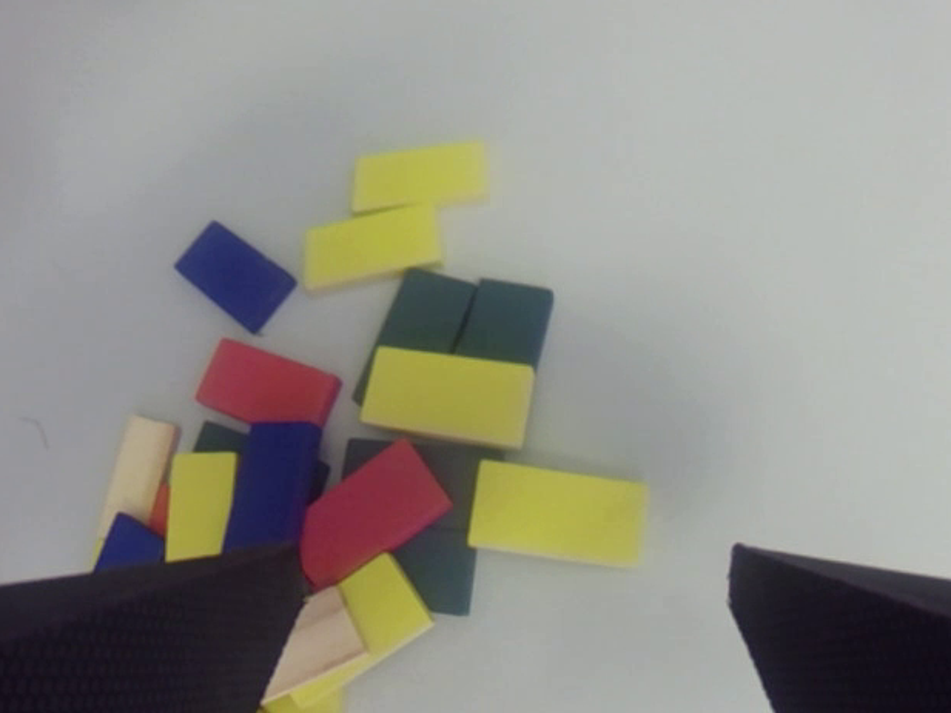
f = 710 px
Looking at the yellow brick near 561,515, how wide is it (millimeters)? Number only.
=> 21
